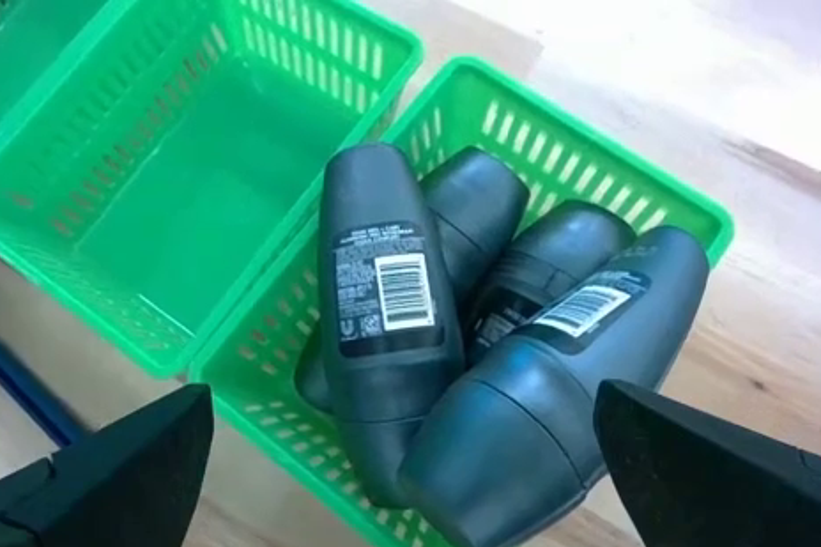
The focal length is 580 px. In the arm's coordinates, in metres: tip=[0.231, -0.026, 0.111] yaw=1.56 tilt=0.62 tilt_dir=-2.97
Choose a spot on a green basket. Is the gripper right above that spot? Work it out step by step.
Green basket: at (475, 108)
Where the gripper would land: (427, 427)
Error right in the picture ≈ 0.020 m
Error up in the picture ≈ 0.119 m
Picture right, in the arm's axes = (cos(yaw), sin(yaw)) = (cos(1.56), sin(1.56)) = (0.011, 1.000)
Picture up, in the arm's axes = (-sin(yaw), cos(yaw)) = (-1.000, 0.011)
Move = error right × picture right + error up × picture up = 0.020 × (0.011, 1.000) + 0.119 × (-1.000, 0.011) = (-0.119, 0.021) m
Goal = tip + move = (0.231, -0.026) + (-0.119, 0.021) = (0.112, -0.005) m
Distance to move = √((-0.119)² + 0.021²) = 0.121 m
Lined up (within 0.02 m)? 0.121 ≥ 0.02, so no
